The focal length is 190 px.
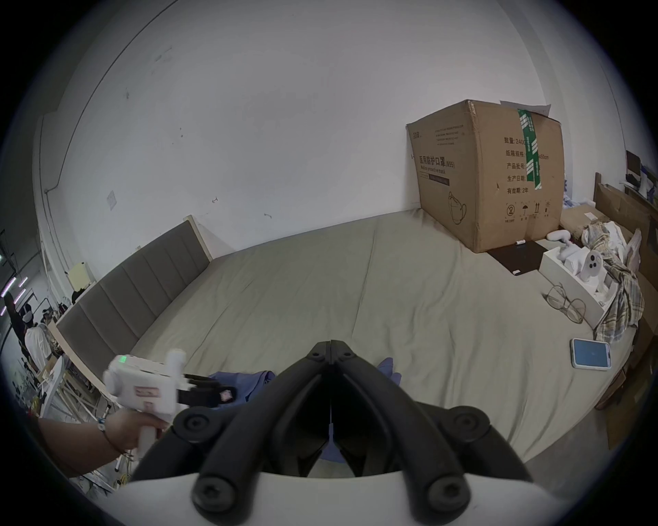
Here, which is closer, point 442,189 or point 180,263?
point 442,189

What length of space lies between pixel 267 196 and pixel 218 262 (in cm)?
56.2

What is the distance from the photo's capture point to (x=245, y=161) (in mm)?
991

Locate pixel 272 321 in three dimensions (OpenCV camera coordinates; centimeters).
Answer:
(-16.2, 16.9, 53.3)

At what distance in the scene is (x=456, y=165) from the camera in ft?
1.748

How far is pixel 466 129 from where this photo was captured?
0.387 metres

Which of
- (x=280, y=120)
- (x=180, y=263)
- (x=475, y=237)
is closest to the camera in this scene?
(x=475, y=237)

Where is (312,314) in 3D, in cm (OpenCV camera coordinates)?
(-4.5, 14.0, 51.9)

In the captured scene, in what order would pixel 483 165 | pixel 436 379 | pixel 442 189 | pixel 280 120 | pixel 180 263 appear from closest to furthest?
1. pixel 436 379
2. pixel 483 165
3. pixel 442 189
4. pixel 280 120
5. pixel 180 263

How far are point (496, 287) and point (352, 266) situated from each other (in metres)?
0.467

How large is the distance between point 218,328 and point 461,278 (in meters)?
0.771

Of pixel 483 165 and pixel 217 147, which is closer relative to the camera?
pixel 483 165

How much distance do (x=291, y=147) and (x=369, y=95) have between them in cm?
53.2

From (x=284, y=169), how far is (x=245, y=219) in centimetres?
41.7

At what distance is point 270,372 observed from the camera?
359mm

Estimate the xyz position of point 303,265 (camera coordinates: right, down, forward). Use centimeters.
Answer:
(-10.4, 0.8, 79.1)

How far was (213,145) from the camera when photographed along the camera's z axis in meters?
0.930

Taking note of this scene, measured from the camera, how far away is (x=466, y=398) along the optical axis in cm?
21.9

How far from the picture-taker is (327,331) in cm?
45.1

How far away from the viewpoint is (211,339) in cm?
51.6

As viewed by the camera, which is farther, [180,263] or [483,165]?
[180,263]

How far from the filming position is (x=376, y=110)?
0.821 metres

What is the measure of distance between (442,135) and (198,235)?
1563 millimetres
